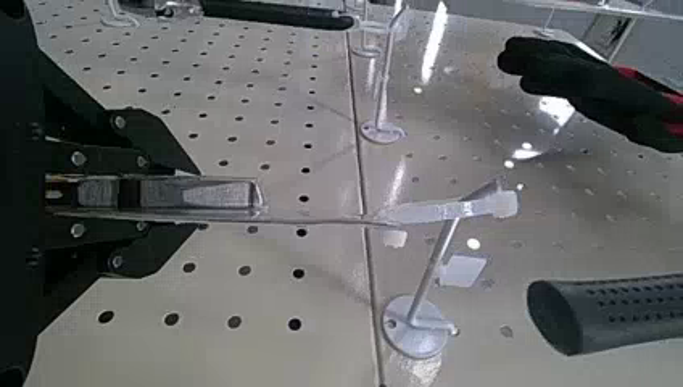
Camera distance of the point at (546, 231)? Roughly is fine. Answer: 0.24 metres.
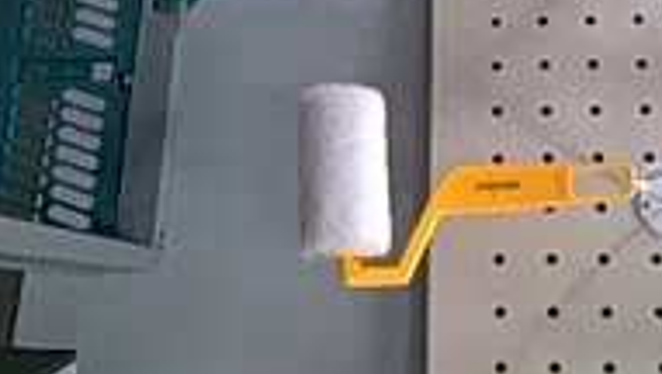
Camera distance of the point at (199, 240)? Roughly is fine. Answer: 0.49 metres.
